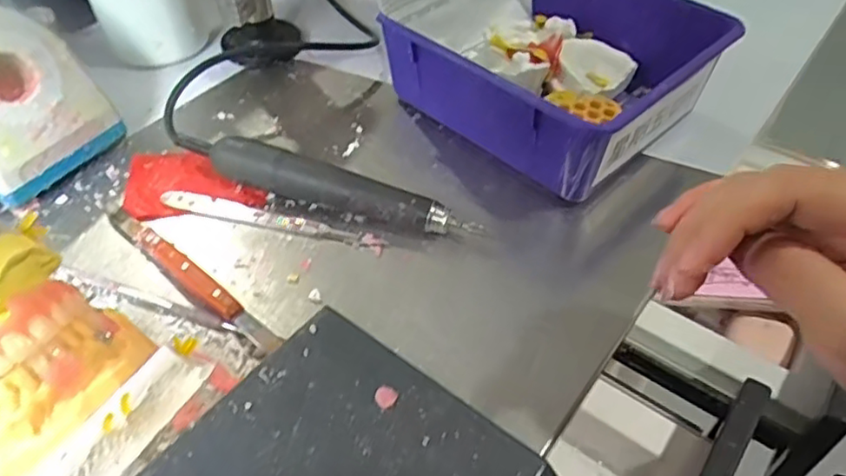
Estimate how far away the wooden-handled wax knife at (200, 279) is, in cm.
33.3
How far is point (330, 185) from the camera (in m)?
0.353
